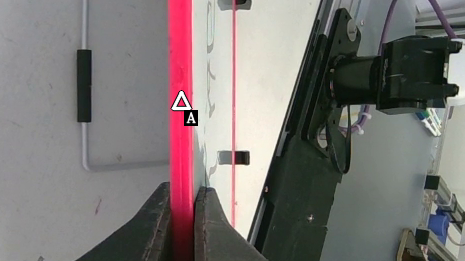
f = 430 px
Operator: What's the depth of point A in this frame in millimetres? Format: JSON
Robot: {"value_mm": 112}
